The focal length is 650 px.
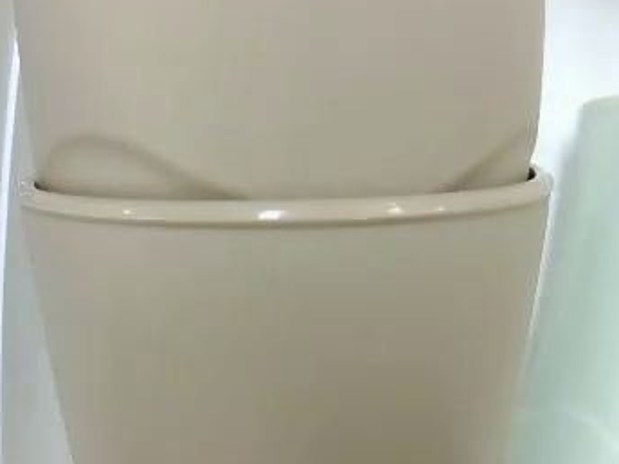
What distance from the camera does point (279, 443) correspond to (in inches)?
2.69

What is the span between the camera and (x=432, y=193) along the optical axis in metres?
0.064

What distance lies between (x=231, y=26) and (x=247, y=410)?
0.127 feet

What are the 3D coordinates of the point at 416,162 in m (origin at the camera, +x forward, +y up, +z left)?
(0.062, 0.007, -0.010)

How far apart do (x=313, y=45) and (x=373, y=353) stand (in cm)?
3.1

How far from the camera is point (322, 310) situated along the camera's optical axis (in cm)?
6.3

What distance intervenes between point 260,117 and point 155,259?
0.017 metres

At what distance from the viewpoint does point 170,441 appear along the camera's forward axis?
6.9 centimetres

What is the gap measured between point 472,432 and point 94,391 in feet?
0.155

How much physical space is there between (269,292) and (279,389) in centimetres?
1.1

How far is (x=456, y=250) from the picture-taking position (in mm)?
66

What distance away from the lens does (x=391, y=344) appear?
6.6cm

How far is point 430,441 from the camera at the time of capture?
0.245 ft

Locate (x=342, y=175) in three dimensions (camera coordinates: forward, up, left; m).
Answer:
(0.060, 0.005, -0.003)

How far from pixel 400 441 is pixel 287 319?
0.074 ft

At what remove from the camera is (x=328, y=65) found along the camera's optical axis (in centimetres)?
5.7

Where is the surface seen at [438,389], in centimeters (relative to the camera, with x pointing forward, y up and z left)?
(7.2, -1.8, -1.5)

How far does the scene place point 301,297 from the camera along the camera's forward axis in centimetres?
6.2
